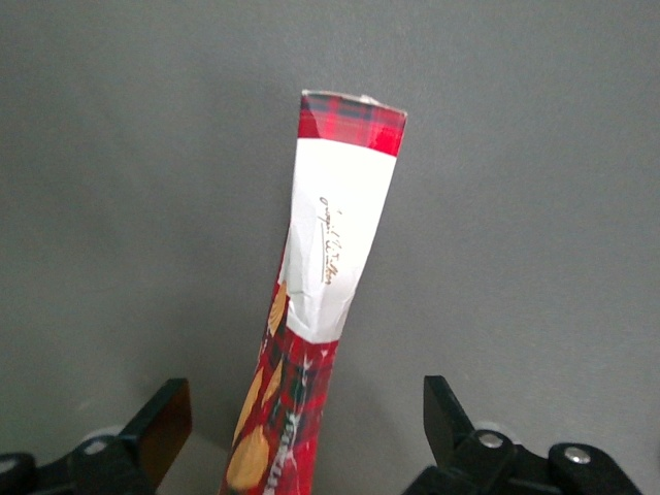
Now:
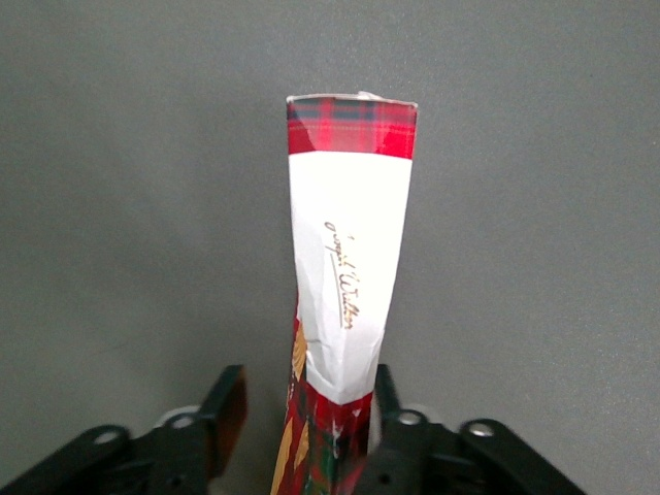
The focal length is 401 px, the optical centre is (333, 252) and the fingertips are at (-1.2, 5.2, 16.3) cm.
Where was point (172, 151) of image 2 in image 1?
[184, 117]
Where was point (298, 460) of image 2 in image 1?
[267, 397]
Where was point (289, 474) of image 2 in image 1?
[256, 410]
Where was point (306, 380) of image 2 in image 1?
[285, 326]
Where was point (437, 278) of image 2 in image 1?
[405, 265]
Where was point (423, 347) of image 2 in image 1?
[384, 322]
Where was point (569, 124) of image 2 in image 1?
[536, 148]
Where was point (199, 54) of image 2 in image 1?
[221, 32]
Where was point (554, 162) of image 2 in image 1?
[519, 179]
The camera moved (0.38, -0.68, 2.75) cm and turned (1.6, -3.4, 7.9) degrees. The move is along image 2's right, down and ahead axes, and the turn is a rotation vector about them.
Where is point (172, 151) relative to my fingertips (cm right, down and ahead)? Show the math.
Same point in image 1: (184, 117)
Lens distortion: small
Without the rotation = (184, 117) rotated by (-1.6, 3.4, -7.9) degrees = (196, 151)
Shift in x = 196 − 172 = 24 px
Pixels from centre = 196 − 333 = -137 px
Depth = (focal length × move right − pixels from centre × move ahead) ÷ shift = (401 × 0.38 − (-137) × 2.75) ÷ 24 = (152.38 − (-376.75)) ÷ 24 = 529.13 ÷ 24 = 22.0 cm
Right of the camera = (x − centre x) × depth ÷ focal length = (172 − 333) × 22.0 ÷ 401 = -8.8 cm
Down from the camera = (y − centre y) × depth ÷ focal length = (151 − 252) × 22.0 ÷ 401 = -5.5 cm
From the fingertips = (right, down, depth) − fingertips = (-8.8, -5.5, 22.0) − (-1.2, 5.2, 16.3) = (-7.6, -10.7, 5.7) cm
Between the fingers? no
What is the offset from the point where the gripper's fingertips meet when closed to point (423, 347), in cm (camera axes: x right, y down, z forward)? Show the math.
Same point in image 1: (384, 322)
Lens distortion: small
Without the rotation = (384, 322) rotated by (-1.6, 3.4, -7.9) degrees = (419, 325)
Shift in y = 325 − 347 = -22 px
Pixels from centre = 325 − 252 = 73 px
Depth = (focal length × move down − pixels from centre × move ahead) ÷ shift = (401 × (-0.68) − 73 × 2.75) ÷ (-22) = (-272.68 − 200.75) ÷ (-22) = -473.43 ÷ (-22) = 21.5 cm
Right of the camera = (x − centre x) × depth ÷ focal length = (423 − 333) × 21.5 ÷ 401 = 4.8 cm
Down from the camera = (y − centre y) × depth ÷ focal length = (347 − 252) × 21.5 ÷ 401 = 5.1 cm
From the fingertips = (right, down, depth) − fingertips = (4.8, 5.1, 21.5) − (-1.2, 5.2, 16.3) = (6.0, -0.1, 5.2) cm
Between the fingers? no
